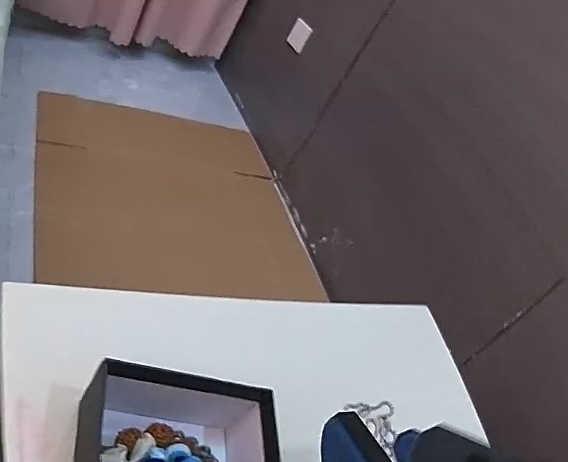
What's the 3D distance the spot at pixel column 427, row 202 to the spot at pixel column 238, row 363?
~75.5 cm
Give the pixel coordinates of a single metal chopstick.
no single metal chopstick in view
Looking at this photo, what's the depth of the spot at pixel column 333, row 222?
~124.4 cm
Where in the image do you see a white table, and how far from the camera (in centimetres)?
column 226, row 335, 37.4 cm
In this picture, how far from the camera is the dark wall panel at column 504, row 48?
~87.1 cm
